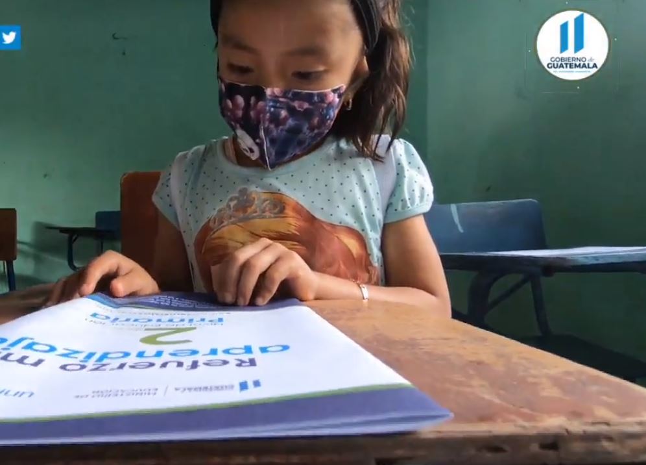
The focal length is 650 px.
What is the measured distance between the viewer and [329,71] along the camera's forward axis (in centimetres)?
79

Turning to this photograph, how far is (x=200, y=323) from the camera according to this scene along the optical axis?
428mm

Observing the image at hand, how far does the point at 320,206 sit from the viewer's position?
88 centimetres

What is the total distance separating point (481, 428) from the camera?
0.22 meters

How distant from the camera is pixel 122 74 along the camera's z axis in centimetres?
317

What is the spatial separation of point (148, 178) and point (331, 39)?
643mm

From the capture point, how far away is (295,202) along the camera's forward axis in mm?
871

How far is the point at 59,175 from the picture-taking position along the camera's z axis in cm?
320

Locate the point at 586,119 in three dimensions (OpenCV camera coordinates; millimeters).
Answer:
(831, -355, 2059)

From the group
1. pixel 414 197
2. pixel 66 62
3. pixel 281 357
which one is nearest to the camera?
pixel 281 357

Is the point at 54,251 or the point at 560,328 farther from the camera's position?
the point at 54,251

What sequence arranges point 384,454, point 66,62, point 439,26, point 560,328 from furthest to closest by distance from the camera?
point 66,62 → point 439,26 → point 560,328 → point 384,454

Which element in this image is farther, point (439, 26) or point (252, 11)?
point (439, 26)

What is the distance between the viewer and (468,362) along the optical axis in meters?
0.33

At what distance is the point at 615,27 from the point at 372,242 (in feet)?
5.21

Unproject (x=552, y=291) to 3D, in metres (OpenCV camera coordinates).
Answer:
(0.73, 0.19, 2.06)

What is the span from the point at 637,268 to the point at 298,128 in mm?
844

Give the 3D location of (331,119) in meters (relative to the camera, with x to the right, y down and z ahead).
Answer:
(0.01, -0.15, 0.85)

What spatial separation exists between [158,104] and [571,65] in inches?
75.8

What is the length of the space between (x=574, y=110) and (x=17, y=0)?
2.62 m

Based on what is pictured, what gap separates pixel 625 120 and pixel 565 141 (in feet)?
0.60

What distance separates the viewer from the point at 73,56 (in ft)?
10.4

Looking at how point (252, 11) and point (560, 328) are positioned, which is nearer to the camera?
point (252, 11)
